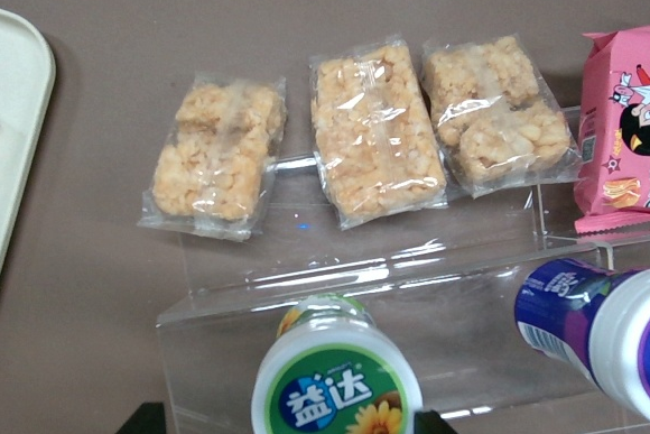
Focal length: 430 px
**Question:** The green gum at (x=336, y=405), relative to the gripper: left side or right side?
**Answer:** right

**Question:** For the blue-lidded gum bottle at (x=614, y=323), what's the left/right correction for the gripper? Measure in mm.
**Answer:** 108 to the right

